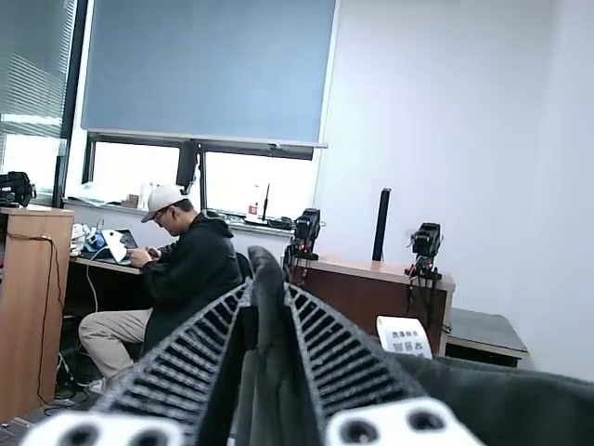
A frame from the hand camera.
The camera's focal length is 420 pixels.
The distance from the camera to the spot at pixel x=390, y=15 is 2.22 metres.
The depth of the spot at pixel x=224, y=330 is 0.10 metres.
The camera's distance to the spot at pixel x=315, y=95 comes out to 2.35 metres.
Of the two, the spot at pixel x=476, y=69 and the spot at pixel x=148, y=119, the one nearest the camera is the spot at pixel x=476, y=69.
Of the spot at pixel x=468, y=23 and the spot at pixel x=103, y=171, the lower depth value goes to the spot at pixel x=468, y=23.
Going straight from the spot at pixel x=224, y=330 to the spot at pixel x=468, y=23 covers 2.37 metres.
